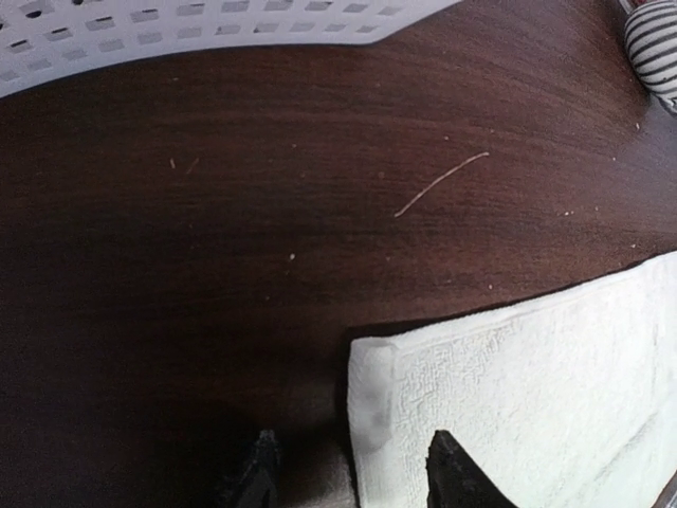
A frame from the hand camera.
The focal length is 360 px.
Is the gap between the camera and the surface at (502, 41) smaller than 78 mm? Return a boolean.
false
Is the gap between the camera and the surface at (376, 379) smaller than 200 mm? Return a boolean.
true
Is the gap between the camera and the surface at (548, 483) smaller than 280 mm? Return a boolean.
true
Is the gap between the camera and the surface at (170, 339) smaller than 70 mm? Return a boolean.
false
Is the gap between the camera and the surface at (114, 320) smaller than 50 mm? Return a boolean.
false
